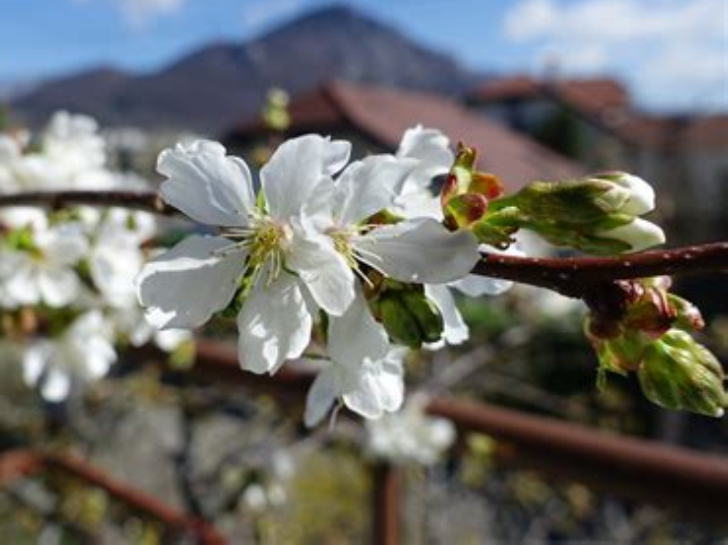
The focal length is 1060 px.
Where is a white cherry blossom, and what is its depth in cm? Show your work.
Position in the image: (248, 248)
Endpoints: (241, 160), (252, 370)
Apparent size = sqrt((252 - 241)**2 + (370 - 160)**2) = 210 px
Physical size ~ 3.1 cm
Distance = focal length * physical size / apparent size = 1060 * 3.1 / 210 = 15.6 cm
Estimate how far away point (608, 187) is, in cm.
14.9
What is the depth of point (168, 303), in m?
0.16
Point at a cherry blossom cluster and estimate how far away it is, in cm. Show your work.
Position in the image: (311, 258)
Endpoints: (150, 262), (500, 286)
Apparent size = sqrt((500 - 150)**2 + (286 - 262)**2) = 351 px
Physical size ~ 5.2 cm
Distance = focal length * physical size / apparent size = 1060 * 5.2 / 351 = 15.7 cm
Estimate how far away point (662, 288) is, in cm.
15.1
